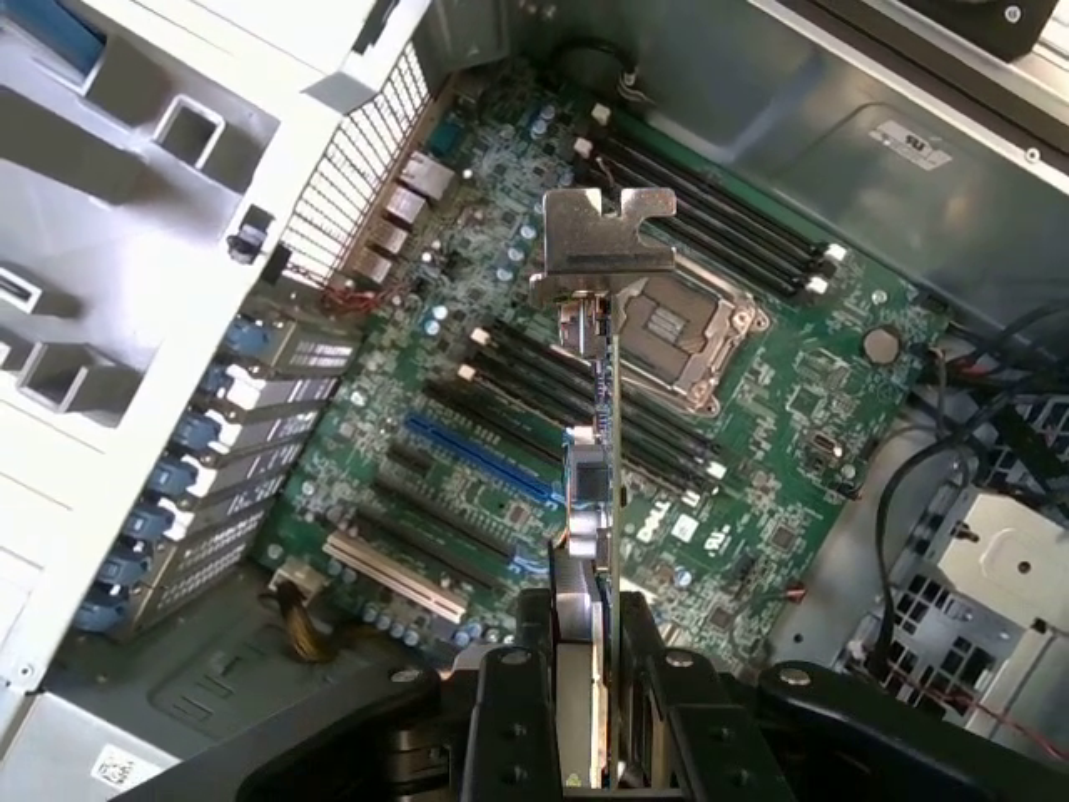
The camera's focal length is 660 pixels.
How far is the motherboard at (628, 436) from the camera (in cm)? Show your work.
Actual size ≈ 28.6 cm
Edge pixels: (377, 306), (824, 537)
Size in pixels = sqrt((824 - 377)^2 + (537 - 306)^2) = 503 px
Distance from the camera = focal length * actual size / size in pixels = 660 * 28.6 / 503 = 37.5 cm
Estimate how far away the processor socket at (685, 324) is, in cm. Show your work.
Actual size ≈ 7.4 cm
Edge pixels: (649, 388), (715, 274)
Size in pixels = sqrt((715 - 649)^2 + (388 - 274)^2) = 132 px
Distance from the camera = focal length * actual size / size in pixels = 660 * 7.4 / 132 = 37.0 cm
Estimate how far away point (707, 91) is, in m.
0.31
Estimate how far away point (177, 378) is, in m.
0.22
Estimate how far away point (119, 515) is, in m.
0.22
